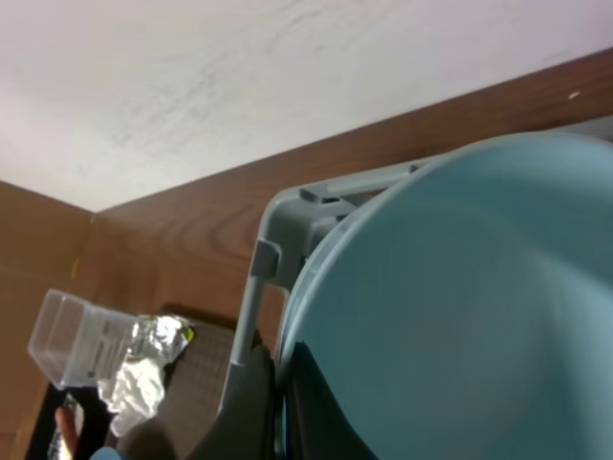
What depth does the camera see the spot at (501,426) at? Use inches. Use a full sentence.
The spot at (501,426) is at a depth of 5.8 inches.
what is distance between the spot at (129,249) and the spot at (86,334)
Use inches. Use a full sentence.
The real-world distance between the spot at (129,249) and the spot at (86,334) is approximately 10.1 inches.
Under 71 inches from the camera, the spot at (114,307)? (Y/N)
Y.
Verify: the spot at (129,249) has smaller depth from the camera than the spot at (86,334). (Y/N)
N.
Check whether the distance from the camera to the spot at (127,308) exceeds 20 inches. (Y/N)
Y.
